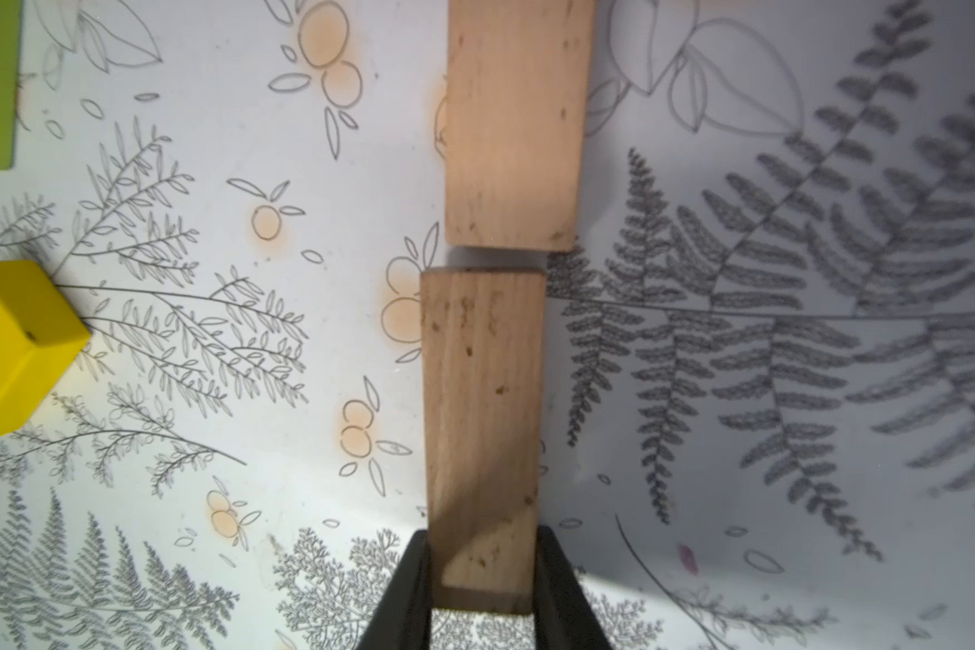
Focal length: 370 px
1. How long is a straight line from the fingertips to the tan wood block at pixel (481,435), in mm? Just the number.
35
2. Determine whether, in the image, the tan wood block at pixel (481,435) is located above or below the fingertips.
above
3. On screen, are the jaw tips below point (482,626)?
no
